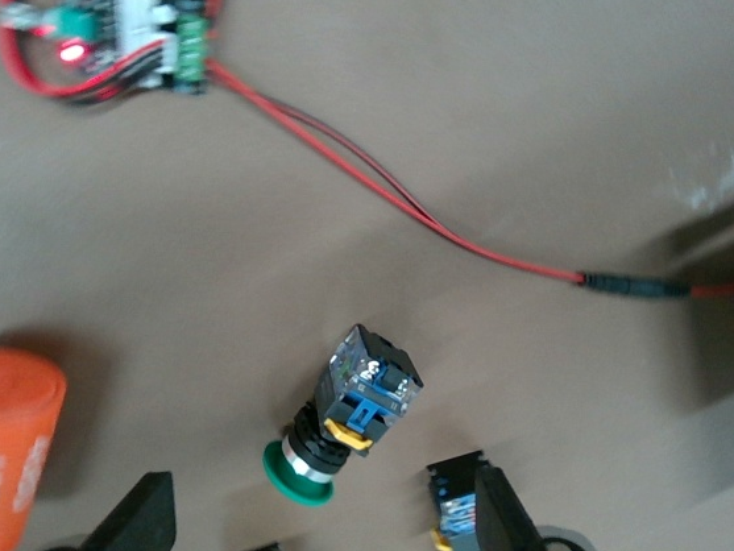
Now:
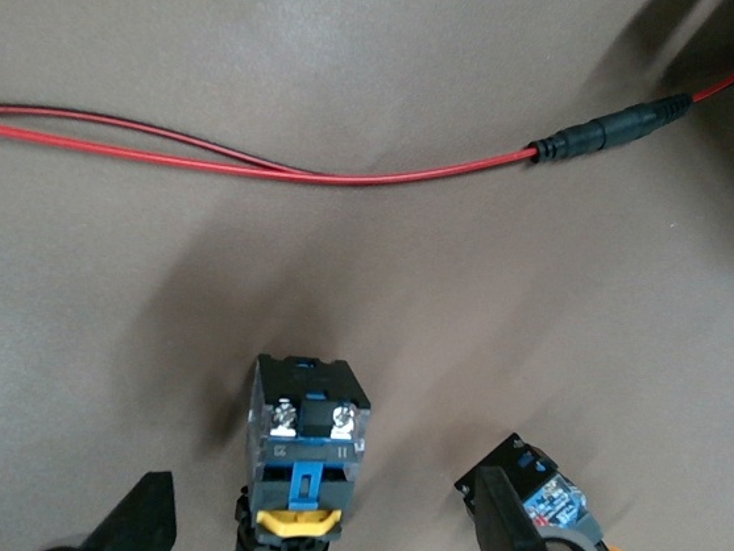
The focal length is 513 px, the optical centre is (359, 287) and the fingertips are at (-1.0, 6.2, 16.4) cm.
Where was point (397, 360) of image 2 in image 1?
[435, 366]
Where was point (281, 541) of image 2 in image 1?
[327, 443]
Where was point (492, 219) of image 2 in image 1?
[536, 307]
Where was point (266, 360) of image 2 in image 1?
[363, 329]
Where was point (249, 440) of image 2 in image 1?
[329, 374]
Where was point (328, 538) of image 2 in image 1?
[355, 455]
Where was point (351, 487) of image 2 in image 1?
[385, 430]
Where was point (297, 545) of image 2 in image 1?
[334, 450]
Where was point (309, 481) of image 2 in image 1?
[365, 414]
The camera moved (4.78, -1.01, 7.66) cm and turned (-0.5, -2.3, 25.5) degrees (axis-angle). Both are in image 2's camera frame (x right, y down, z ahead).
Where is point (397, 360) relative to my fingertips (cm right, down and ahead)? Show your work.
In image 1: (435, 366)
Lens distortion: small
Without the rotation = (435, 366) rotated by (0.5, 2.3, -25.5) degrees = (481, 317)
Parallax in x = 481 - 397 = 84 px
Pixels from centre = 481 - 359 = 122 px
Depth = (focal length * move right - pixels from centre * move ahead) / parallax = (513 * 4.78 - 122 * 7.66) / 84 = (2452.14 - 934.52) / 84 = 1517.62 / 84 = 18.1 cm
Right of the camera = (x - centre x) * depth / focal length = (397 - 359) * 18.1 / 513 = 1.3 cm
Down from the camera = (y - centre y) * depth / focal length = (360 - 287) * 18.1 / 513 = 2.6 cm
Offset = (right, down, depth) - fingertips = (1.3, 2.6, 18.1) - (-1.0, 6.2, 16.4) = (2.3, -3.6, 1.7) cm
Would the fingertips close on that exact spot? no
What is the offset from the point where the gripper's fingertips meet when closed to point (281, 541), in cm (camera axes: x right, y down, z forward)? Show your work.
In image 1: (327, 443)
Lens distortion: small
Without the rotation = (327, 443) rotated by (0.5, 2.3, -25.5) degrees = (416, 432)
Parallax in x = 416 - 281 = 135 px
Pixels from centre = 416 - 359 = 57 px
Depth = (focal length * move right - pixels from centre * move ahead) / parallax = (513 * 4.78 - 57 * 7.66) / 135 = (2452.14 - 436.62) / 135 = 2015.52 / 135 = 14.9 cm
Right of the camera = (x - centre x) * depth / focal length = (281 - 359) * 14.9 / 513 = -2.3 cm
Down from the camera = (y - centre y) * depth / focal length = (541 - 287) * 14.9 / 513 = 7.4 cm
Offset = (right, down, depth) - fingertips = (-2.3, 7.4, 14.9) - (-1.0, 6.2, 16.4) = (-1.3, 1.2, -1.5) cm
Would the fingertips close on that exact spot? maybe
